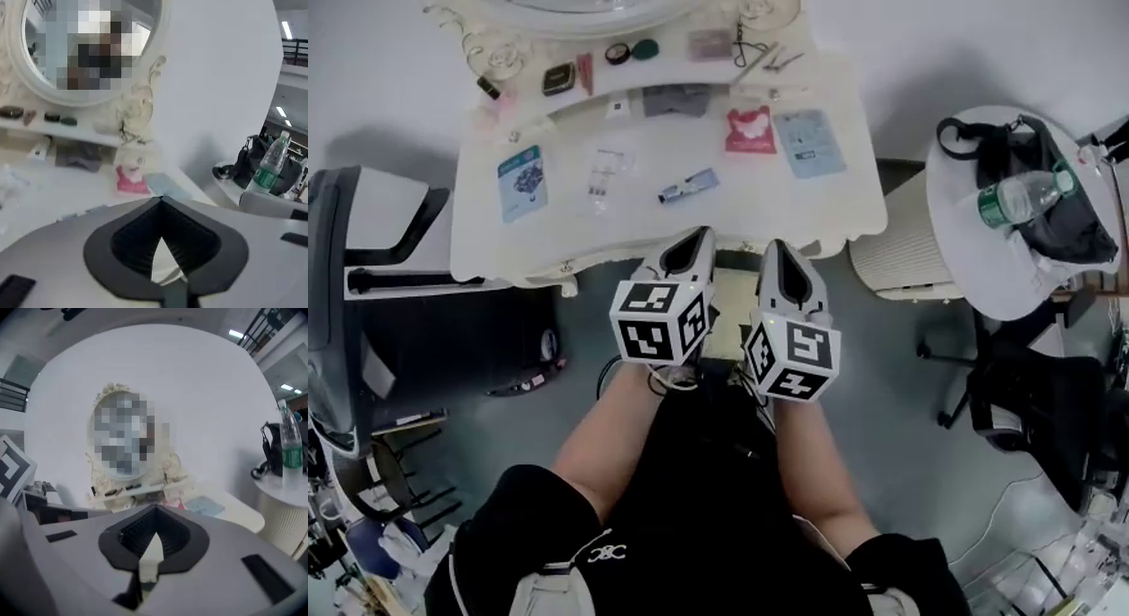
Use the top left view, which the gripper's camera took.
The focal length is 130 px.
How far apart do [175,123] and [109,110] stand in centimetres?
31.9

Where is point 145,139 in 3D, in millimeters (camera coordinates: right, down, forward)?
(-34, -54, 508)

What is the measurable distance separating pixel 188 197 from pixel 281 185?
1.885ft

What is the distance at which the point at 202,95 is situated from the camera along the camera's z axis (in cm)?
62.8

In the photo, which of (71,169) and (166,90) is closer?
(71,169)

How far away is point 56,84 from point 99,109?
0.166 meters

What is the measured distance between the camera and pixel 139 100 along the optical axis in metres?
0.486

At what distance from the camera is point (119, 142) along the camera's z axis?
16.46 inches

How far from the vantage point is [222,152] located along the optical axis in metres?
1.003

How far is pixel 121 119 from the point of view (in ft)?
1.593

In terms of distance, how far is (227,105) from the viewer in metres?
0.766

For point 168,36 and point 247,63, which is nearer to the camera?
point 168,36

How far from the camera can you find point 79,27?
28.9 cm

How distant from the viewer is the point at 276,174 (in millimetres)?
431

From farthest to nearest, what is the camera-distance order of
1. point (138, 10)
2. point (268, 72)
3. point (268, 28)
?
point (268, 72) > point (268, 28) > point (138, 10)

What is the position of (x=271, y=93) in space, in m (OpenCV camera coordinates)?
(1.264, -0.605, 1.065)

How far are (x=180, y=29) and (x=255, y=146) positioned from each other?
0.648 m

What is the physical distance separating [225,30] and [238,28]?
142 millimetres

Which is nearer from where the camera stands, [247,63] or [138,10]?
[138,10]

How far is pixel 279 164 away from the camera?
423mm

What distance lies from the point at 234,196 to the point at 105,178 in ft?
1.712

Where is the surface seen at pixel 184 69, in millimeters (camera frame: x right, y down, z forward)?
(132, -364, 507)

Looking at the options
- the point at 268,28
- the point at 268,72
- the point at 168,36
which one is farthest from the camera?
the point at 268,72
